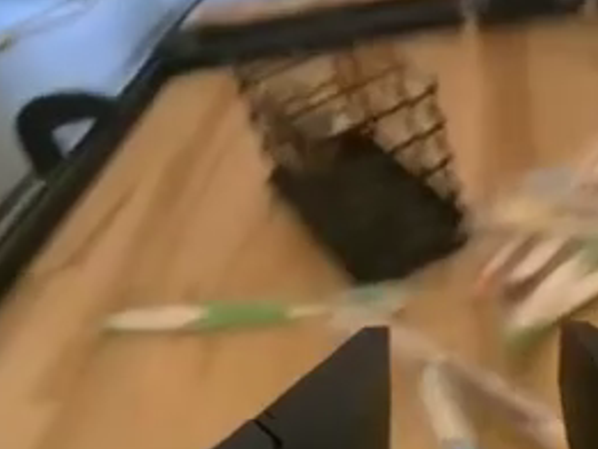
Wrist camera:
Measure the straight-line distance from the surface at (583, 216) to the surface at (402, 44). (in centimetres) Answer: 34.8
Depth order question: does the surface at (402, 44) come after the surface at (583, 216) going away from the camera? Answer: Yes.
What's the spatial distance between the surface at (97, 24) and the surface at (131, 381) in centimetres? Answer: 380.7
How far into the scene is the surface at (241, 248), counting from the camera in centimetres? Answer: 49.3
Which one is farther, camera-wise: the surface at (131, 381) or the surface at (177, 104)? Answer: surface at (177, 104)
